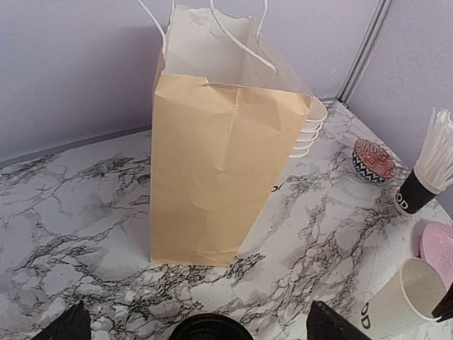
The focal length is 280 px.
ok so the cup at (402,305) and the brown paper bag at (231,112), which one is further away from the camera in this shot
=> the cup
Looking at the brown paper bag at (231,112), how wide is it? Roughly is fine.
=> ~11 centimetres
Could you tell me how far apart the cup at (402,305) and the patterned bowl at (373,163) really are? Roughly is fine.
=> ~37 centimetres
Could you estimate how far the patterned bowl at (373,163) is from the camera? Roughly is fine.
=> ~52 centimetres
